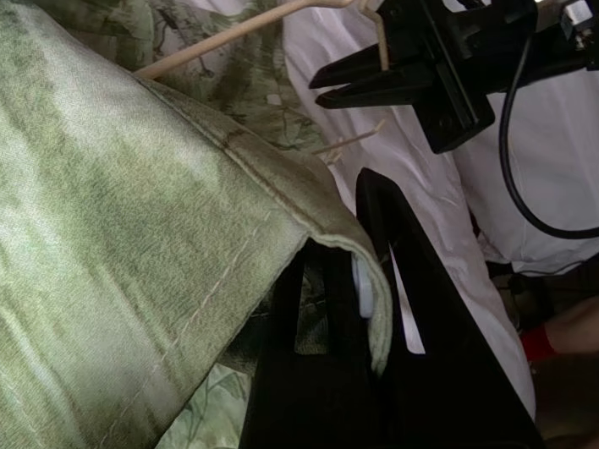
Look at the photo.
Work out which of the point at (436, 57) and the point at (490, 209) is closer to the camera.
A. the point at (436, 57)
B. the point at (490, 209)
A
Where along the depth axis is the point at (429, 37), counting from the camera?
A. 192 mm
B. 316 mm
B
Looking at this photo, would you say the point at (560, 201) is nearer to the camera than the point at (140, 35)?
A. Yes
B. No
B
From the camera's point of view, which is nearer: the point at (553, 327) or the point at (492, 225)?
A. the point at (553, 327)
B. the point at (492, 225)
B
